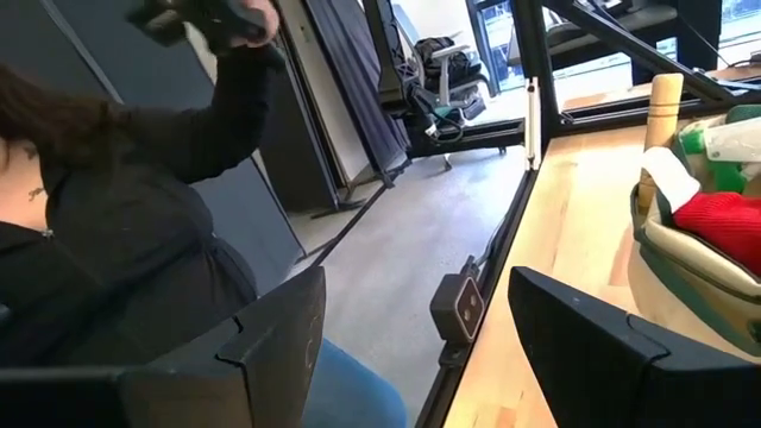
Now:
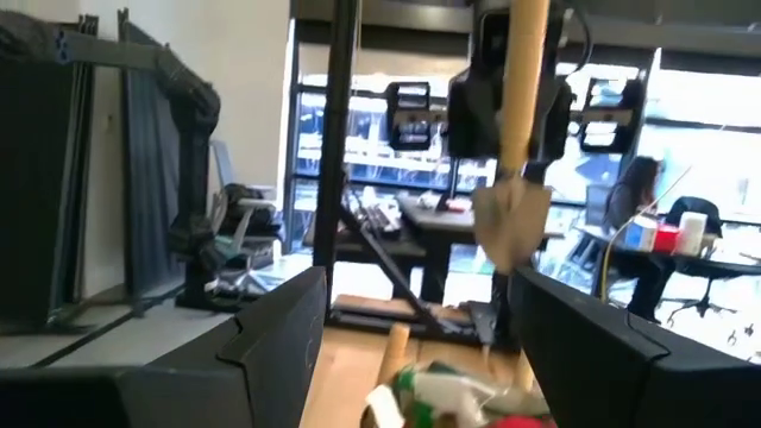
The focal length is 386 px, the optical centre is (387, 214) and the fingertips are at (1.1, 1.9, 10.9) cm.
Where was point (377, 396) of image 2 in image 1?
[651, 156]
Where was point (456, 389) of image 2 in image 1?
out of view
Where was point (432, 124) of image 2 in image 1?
out of view
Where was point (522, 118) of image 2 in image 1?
out of view
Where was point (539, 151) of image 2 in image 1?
out of view
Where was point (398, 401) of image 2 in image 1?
[685, 164]
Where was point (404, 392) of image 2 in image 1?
[692, 156]
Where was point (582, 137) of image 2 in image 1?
out of view
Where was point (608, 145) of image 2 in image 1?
out of view
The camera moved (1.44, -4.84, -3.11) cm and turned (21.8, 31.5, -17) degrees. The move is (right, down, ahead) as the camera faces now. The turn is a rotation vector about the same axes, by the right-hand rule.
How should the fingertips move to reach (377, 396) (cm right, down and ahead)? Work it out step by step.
Match in image 1: (651, 156)
Lens distortion: small
Corrected for the turn = (651, 156) rotated by (-21.8, -31.5, 17) degrees = (396, 344)
Shift in y = 344 - 396 = -52 px
Pixels from centre = 344 - 214 = 130 px
Depth = (focal length × move down - pixels from centre × move ahead) / shift = (386 × (-4.84) - 130 × (-3.11)) / (-52) = (-1868.24 - (-404.3)) / (-52) = -1463.94 / (-52) = 28.2 cm
Right of the camera = (x - centre x) × depth / focal length = (377 - 387) × 28.2 / 386 = -0.7 cm
Down from the camera = (y - centre y) × depth / focal length = (396 - 214) × 28.2 / 386 = 13.3 cm
Offset = (right, down, depth) - fingertips = (-0.7, 13.3, 28.2) - (1.1, 1.9, 10.9) = (-1.8, 11.4, 17.3) cm
Would closing now pinch that exact spot? no
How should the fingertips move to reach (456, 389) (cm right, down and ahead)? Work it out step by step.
Match in image 1: out of view, so can't triangulate
Estimated depth ≈ 32.4 cm
Right of the camera = (x - centre x) × depth / focal length = (456 - 387) × 32.4 / 386 = 5.8 cm
Down from the camera = (y - centre y) × depth / focal length = (389 - 214) × 32.4 / 386 = 14.7 cm
Offset = (right, down, depth) - fingertips = (5.8, 14.7, 32.4) - (1.1, 1.9, 10.9) = (4.7, 12.8, 21.5) cm
Would closing now pinch that exact spot? no
